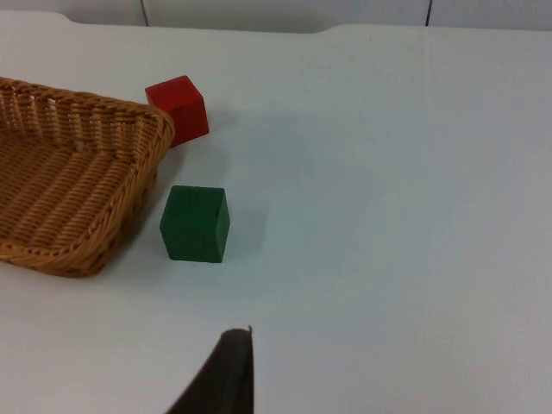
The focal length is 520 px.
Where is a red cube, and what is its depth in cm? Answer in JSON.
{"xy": [177, 108], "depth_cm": 54.6}
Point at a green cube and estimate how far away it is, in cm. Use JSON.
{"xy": [196, 223], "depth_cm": 44.4}
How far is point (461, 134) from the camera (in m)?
0.572
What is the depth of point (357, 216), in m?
0.504
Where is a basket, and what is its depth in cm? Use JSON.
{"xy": [129, 130], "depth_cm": 53.2}
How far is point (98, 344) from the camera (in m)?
0.429
